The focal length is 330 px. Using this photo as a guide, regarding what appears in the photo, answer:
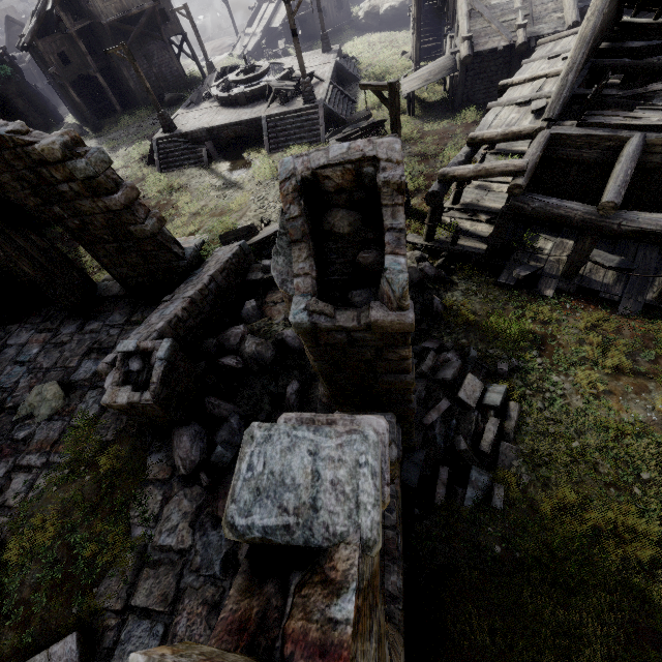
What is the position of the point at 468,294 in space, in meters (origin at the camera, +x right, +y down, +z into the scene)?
(4.50, -1.20, 10.86)

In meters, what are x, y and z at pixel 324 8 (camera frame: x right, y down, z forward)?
(-0.68, -32.82, 33.72)

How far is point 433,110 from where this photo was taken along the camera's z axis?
1973 cm

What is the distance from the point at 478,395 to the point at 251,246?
38.0 feet

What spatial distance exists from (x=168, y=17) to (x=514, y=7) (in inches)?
1246

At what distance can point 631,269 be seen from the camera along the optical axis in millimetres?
9727

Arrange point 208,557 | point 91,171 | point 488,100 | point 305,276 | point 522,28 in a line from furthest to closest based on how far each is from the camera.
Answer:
point 488,100 → point 522,28 → point 91,171 → point 208,557 → point 305,276

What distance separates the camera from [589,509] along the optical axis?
601 centimetres

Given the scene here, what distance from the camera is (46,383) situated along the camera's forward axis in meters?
9.70

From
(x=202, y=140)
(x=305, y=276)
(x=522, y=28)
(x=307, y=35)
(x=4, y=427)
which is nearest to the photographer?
(x=305, y=276)

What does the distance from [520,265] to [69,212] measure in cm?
1351

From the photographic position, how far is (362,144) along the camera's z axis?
3287 millimetres

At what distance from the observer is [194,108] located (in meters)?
24.7

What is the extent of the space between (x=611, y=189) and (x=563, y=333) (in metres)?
3.73

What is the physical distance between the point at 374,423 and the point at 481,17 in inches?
919

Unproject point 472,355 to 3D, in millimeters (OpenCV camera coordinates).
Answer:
(3676, 633, 8617)

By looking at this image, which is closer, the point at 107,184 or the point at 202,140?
the point at 107,184

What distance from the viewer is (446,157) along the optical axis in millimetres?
16125

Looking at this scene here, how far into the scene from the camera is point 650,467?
21.3ft

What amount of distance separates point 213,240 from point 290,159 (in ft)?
46.3

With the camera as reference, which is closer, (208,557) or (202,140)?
(208,557)

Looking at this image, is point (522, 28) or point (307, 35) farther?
point (307, 35)

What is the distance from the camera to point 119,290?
478 inches
